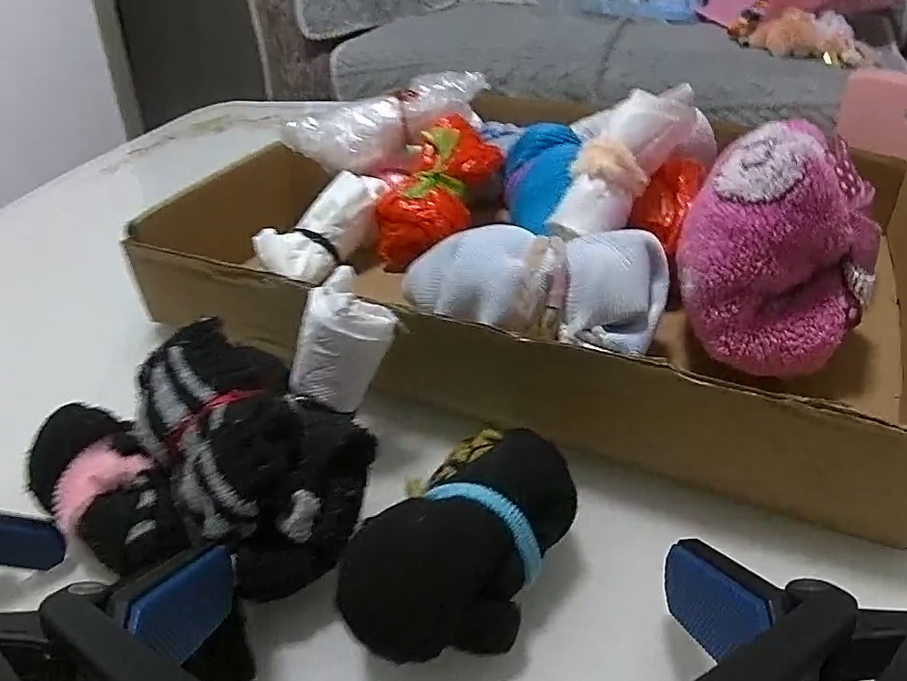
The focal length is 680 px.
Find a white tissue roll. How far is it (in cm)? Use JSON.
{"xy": [344, 338], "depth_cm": 18.0}
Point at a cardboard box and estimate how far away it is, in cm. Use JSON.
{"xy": [871, 445], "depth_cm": 13.5}
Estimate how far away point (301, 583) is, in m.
0.160
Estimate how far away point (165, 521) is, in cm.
16.5
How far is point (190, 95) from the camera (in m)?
2.217
